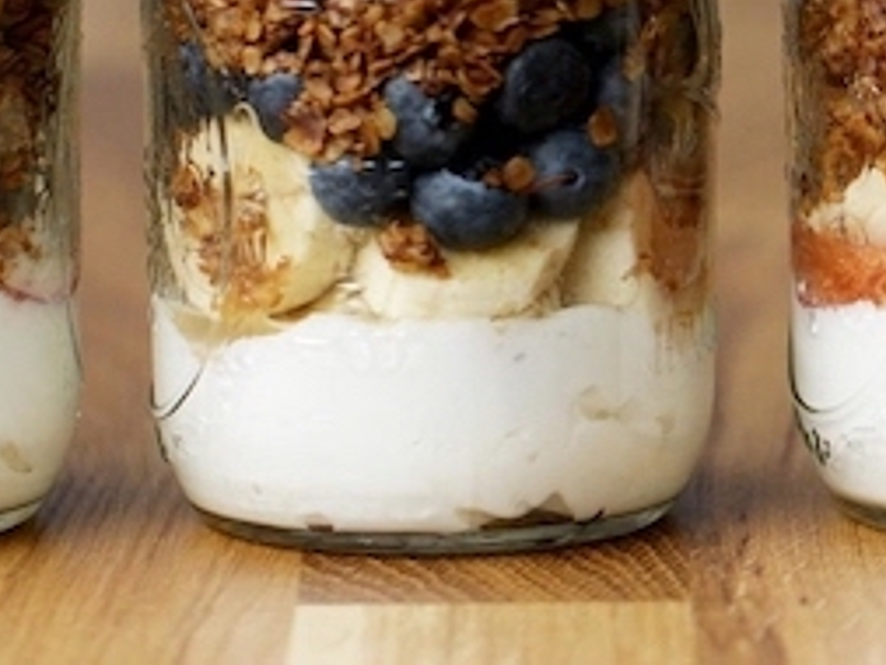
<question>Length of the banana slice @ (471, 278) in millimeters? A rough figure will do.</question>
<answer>31 millimeters or so.</answer>
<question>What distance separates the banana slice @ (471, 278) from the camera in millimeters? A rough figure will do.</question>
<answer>I'd say 826 millimeters.</answer>
